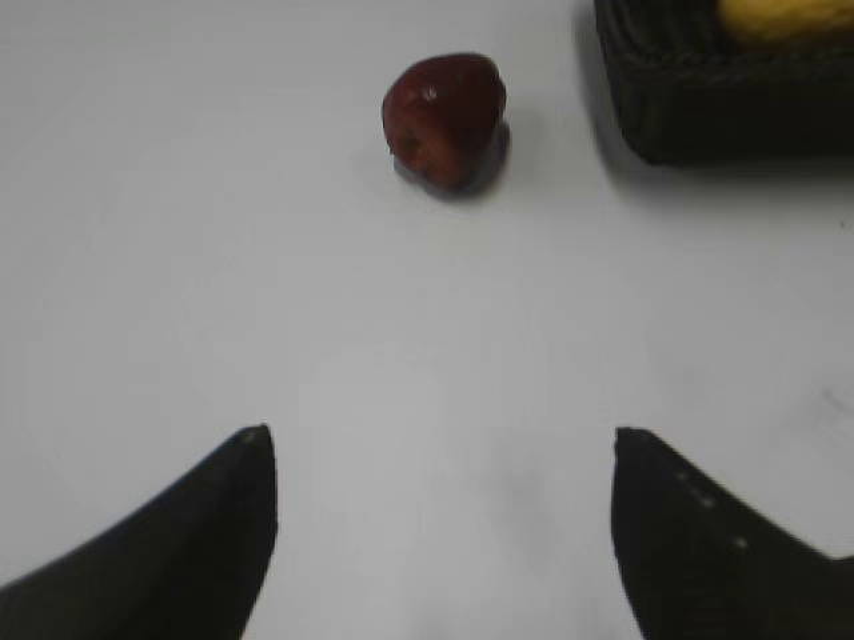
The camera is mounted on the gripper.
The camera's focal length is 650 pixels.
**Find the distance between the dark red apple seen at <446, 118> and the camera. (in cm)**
37.4 centimetres

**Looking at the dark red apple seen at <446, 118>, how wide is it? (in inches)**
2.9 inches

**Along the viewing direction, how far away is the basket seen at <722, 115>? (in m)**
0.366 metres

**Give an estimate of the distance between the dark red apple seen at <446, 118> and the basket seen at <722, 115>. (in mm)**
153 millimetres

